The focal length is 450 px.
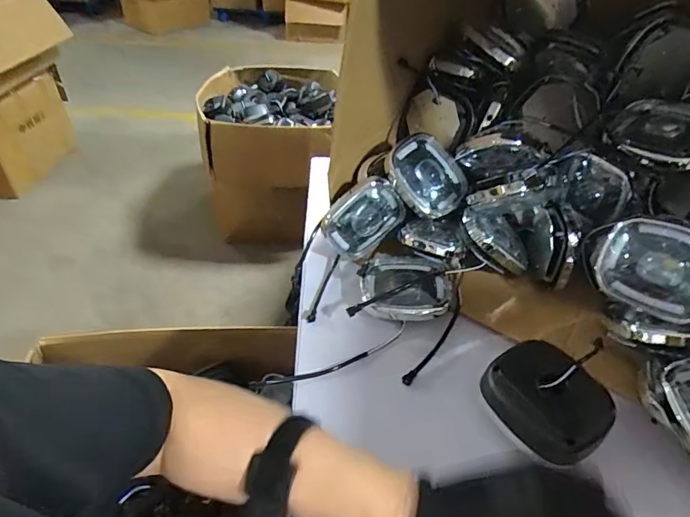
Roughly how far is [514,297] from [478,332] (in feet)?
0.241

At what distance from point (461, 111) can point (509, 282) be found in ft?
0.809

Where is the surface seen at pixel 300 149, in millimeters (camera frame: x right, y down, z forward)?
(-150, -363, 1519)

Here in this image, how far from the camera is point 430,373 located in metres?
0.524

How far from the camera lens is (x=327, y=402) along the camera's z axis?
0.505 meters

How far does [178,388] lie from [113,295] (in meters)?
1.523

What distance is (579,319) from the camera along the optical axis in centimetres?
57.9

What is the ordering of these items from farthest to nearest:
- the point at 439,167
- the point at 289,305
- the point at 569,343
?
1. the point at 289,305
2. the point at 439,167
3. the point at 569,343

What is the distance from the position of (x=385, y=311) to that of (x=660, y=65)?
1.502 ft

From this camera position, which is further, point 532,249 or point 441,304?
point 532,249

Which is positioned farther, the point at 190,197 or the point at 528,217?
the point at 190,197

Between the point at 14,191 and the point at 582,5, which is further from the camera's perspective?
the point at 14,191

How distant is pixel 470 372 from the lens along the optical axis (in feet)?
1.735

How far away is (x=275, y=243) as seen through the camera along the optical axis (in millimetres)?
1780

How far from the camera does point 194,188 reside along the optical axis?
1801mm

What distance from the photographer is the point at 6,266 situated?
5.619ft

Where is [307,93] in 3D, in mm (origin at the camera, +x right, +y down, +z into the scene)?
(-140, -624, 1715)

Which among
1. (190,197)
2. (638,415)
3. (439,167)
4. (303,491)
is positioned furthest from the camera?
(190,197)

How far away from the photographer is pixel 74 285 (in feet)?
5.628

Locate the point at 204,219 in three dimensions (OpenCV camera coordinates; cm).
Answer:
(-56.0, -15.7, 180.9)

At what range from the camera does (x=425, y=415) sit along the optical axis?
496 millimetres

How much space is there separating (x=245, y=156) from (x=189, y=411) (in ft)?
4.440

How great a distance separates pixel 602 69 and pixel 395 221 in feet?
1.070
